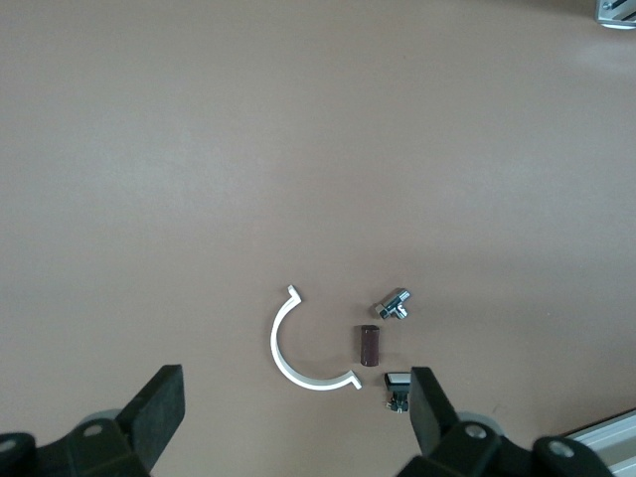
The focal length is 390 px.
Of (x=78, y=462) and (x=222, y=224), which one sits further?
(x=222, y=224)

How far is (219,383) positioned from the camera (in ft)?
2.069

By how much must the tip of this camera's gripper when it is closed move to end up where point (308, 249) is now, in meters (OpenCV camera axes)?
(-0.010, -0.051, 0.454)

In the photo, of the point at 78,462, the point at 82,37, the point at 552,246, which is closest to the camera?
the point at 78,462

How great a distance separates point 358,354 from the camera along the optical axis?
25.10 inches

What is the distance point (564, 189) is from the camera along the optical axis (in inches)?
24.79

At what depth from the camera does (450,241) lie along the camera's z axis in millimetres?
628

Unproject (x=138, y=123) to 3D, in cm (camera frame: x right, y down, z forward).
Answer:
(-28.1, -18.3, 58.8)

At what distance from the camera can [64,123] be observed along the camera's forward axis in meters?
0.583

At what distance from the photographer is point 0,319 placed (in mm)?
605

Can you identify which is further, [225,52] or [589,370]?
[589,370]

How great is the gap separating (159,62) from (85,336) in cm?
44.7

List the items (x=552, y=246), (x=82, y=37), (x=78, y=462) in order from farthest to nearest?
(x=552, y=246) → (x=82, y=37) → (x=78, y=462)

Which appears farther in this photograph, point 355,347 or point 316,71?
point 355,347

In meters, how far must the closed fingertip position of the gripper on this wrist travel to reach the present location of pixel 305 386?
0.484

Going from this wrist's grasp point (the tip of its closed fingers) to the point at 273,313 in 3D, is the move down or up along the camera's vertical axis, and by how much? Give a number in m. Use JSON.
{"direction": "down", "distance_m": 0.052}

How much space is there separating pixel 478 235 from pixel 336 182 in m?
0.249

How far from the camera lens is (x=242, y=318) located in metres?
0.623

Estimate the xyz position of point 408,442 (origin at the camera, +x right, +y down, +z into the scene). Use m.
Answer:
(0.150, 0.343, 0.656)

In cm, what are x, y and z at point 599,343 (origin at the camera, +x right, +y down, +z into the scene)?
(48.0, 17.3, 65.7)

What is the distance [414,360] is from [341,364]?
0.124 m

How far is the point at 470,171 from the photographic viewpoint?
0.620 m

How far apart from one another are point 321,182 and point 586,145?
1.442 feet

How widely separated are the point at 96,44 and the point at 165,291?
0.390m

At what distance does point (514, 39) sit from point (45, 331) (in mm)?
879

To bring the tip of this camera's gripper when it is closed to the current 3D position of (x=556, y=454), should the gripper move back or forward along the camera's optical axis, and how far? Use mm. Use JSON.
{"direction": "back", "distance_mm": 72}

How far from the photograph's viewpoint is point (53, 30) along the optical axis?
1.870 feet
